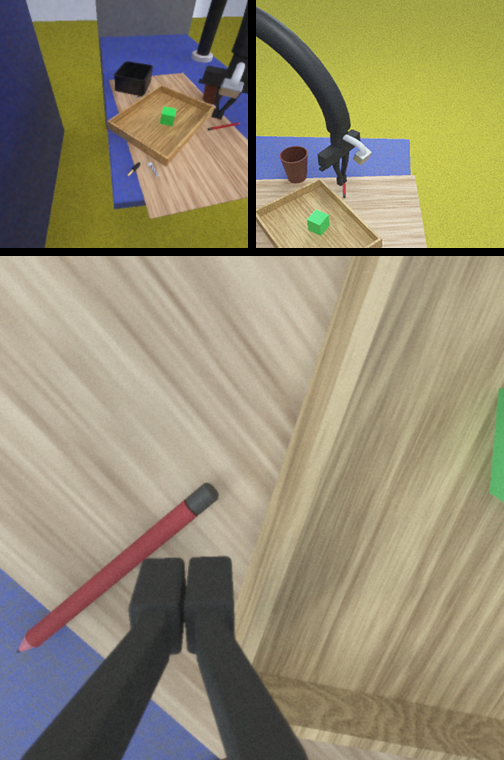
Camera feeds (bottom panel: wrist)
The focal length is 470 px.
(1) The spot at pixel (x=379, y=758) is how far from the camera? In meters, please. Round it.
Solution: 0.22 meters
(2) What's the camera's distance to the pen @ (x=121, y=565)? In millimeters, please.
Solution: 158 millimeters
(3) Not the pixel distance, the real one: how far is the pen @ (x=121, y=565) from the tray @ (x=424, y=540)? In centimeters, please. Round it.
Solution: 10 centimeters
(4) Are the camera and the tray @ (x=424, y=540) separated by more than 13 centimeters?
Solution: yes
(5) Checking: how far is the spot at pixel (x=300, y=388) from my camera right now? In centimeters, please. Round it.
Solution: 15 centimeters
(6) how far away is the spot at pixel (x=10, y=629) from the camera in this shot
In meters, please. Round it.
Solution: 0.18 meters
